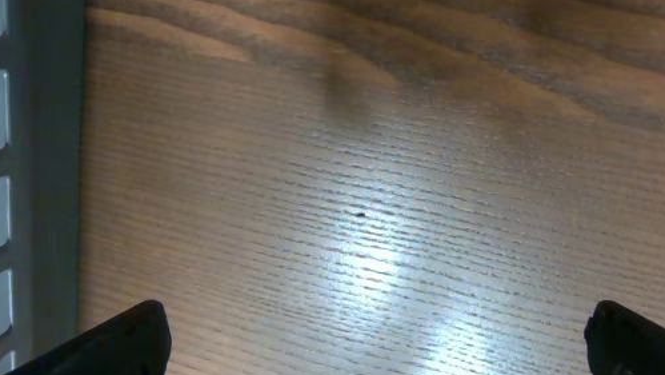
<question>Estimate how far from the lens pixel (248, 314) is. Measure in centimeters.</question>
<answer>approx. 20.9 cm</answer>
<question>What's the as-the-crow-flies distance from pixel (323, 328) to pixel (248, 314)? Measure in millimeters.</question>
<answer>approx. 36 mm</answer>
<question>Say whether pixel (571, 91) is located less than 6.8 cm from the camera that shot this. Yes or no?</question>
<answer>no</answer>
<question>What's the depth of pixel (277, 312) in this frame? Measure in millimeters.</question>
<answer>approx. 205 mm</answer>
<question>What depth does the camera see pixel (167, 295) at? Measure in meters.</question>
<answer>approx. 0.216 m</answer>
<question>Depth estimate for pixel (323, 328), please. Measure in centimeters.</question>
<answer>approx. 20.1 cm</answer>
